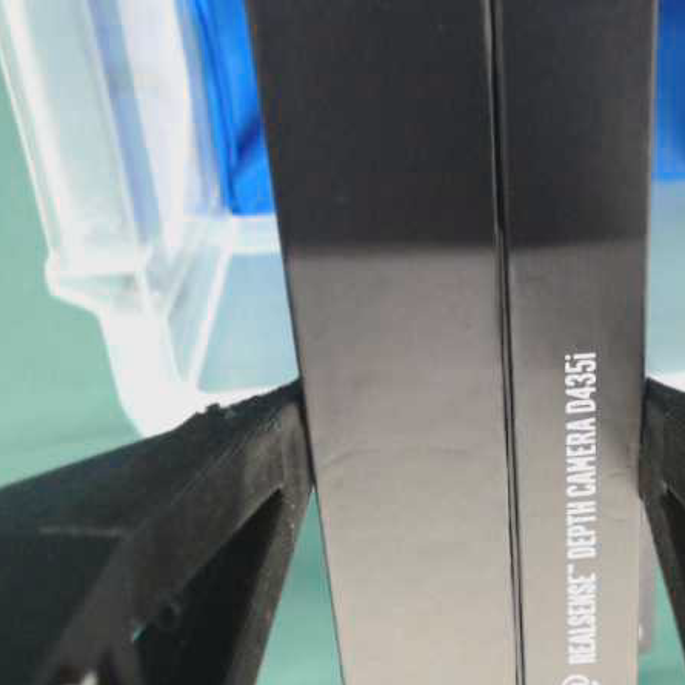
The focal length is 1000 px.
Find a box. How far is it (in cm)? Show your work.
Pixel: (465, 308)
Edges: (297, 350), (644, 350)
Span in pixels = 644 - 297 = 347 px
Actual span ≈ 5.1 cm
Distance from the camera = focal length * actual span / span in pixels = 1000 * 5.1 / 347 = 14.7 cm
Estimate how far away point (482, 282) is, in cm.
14.3
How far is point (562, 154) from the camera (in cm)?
13.6
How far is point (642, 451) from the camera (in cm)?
15.5
